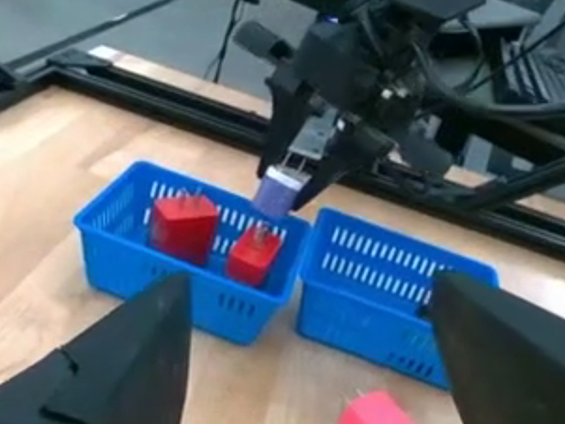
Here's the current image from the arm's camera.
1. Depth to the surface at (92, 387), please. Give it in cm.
About 6.5cm.
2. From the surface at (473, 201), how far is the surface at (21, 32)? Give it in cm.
About 303.0cm.
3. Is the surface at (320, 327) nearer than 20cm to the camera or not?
No.
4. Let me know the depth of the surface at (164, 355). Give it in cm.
About 8.5cm.
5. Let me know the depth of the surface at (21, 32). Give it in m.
About 3.085m.
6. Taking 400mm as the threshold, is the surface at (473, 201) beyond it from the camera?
Yes.
